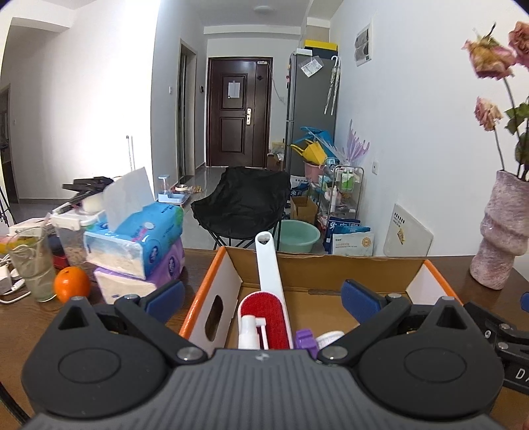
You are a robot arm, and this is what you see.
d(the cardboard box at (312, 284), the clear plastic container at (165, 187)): 2.578 m.
